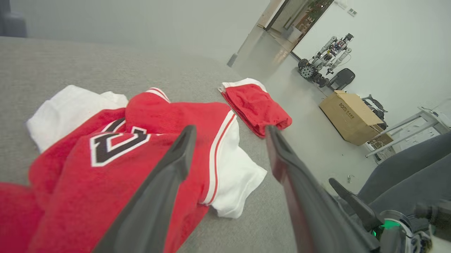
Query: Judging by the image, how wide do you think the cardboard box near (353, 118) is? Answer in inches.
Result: Best guess: 17 in.
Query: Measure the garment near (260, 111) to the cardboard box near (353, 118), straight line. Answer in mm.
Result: The distance is about 1980 mm.
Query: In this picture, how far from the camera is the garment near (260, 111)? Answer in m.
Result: The camera is 0.39 m from the garment near (260, 111).
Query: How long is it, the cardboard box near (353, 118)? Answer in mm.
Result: Probably 680 mm.
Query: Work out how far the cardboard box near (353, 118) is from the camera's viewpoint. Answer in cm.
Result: It's roughly 186 cm from the lens.
